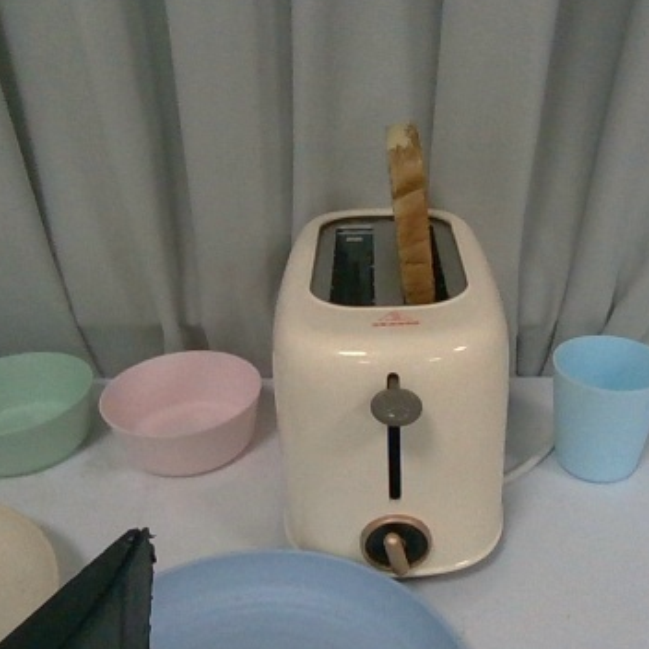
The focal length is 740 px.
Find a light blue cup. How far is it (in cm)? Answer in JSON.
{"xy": [587, 397], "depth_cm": 47.5}
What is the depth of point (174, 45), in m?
0.465
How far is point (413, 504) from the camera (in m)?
0.398
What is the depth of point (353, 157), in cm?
50.7
